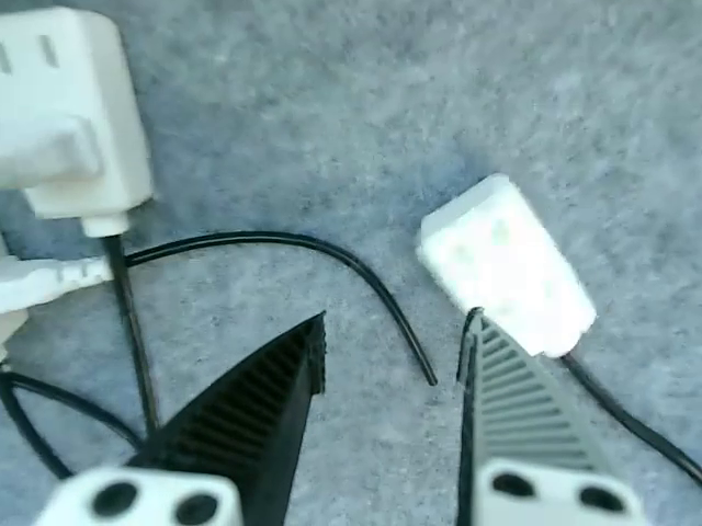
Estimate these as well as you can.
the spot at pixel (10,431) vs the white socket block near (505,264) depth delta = 5.7 cm.
